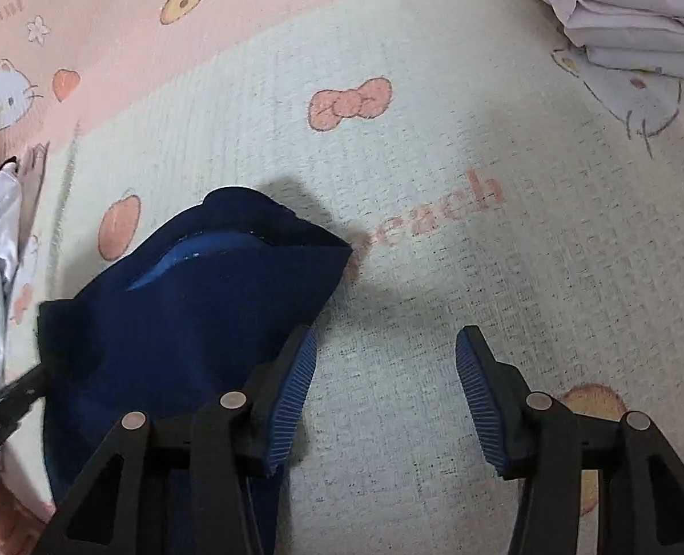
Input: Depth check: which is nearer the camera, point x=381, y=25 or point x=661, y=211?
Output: point x=661, y=211
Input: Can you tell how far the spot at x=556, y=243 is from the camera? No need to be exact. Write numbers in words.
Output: thirteen centimetres
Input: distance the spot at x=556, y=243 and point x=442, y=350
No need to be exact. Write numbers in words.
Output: seven centimetres
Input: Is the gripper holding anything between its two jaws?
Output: No, the jaws are open with nothing gripped between them, though the left one is over or against the dark blue cloth.
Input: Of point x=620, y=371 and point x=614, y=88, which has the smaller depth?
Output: point x=620, y=371
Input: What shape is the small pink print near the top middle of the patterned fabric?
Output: A bow
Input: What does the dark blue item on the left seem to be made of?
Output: Soft fabric
